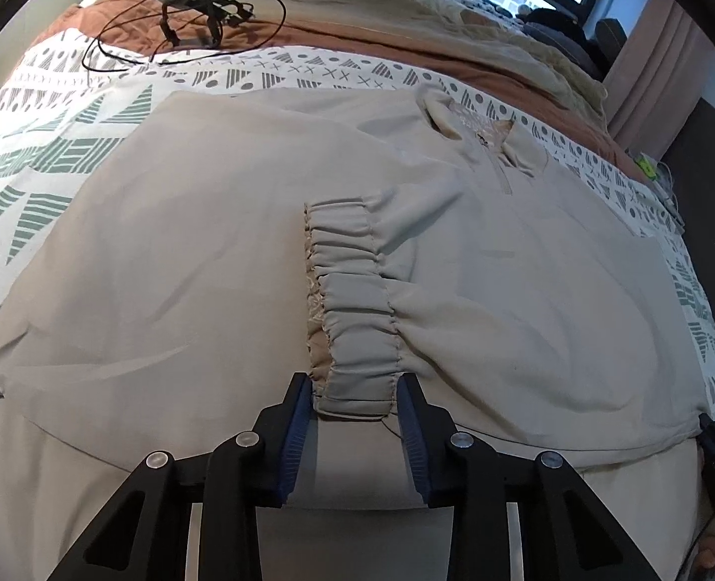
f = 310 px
The distance from the camera to the spot at x=354, y=437 is 10.7 cm.
The distance from the camera to the spot at x=541, y=130 is 39.8 cm.
The distance from the camera to the spot at x=412, y=178 is 20.1 cm.
The distance from the camera to the spot at x=346, y=418 is 11.0 cm.
The distance from the camera to the spot at x=369, y=144 is 21.7 cm.
The distance from the camera to the spot at x=317, y=449 is 10.2 cm.
distance from the spot at x=317, y=449 to the spot at x=346, y=418 is roughly 1.7 cm
The spot at x=377, y=377 has a depth from the camera of 11.7 cm.
